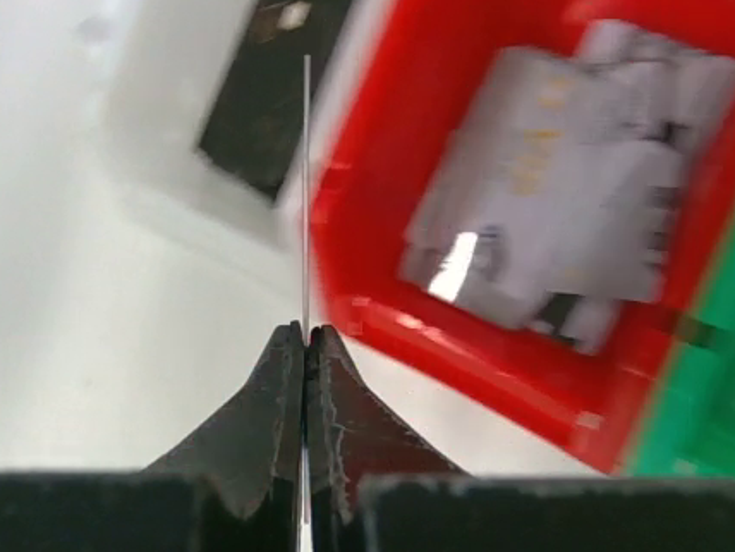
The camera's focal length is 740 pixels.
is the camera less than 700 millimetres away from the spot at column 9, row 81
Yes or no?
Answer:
yes
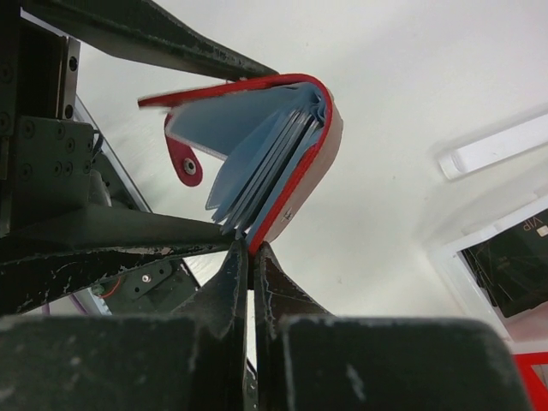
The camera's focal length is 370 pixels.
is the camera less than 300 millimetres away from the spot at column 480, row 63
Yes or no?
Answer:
no
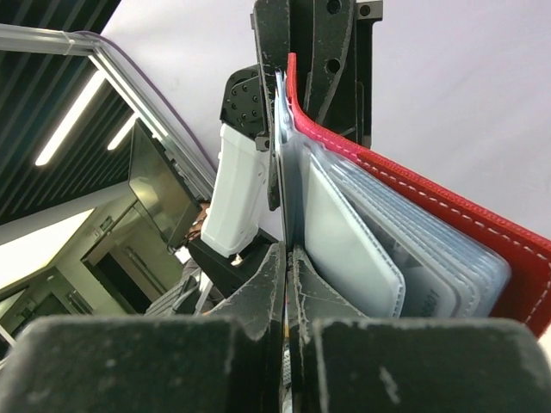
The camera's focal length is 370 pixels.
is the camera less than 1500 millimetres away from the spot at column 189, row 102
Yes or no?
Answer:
yes
